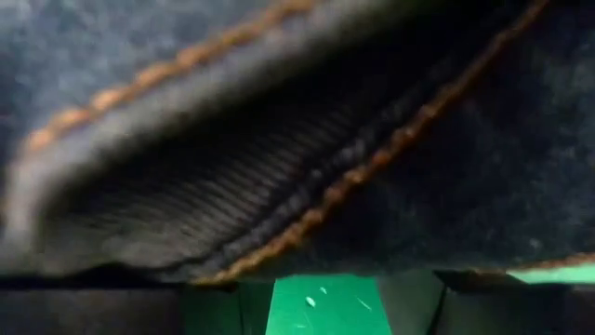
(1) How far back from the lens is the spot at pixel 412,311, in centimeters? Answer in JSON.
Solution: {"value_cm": 8}
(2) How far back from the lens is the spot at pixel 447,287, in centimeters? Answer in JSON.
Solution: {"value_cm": 6}
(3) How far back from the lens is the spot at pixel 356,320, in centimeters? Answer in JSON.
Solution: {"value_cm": 12}
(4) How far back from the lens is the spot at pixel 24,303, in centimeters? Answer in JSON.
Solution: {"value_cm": 3}
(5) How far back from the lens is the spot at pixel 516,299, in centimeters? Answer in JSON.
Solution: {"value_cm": 5}
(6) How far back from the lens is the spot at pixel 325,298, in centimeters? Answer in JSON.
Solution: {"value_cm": 12}
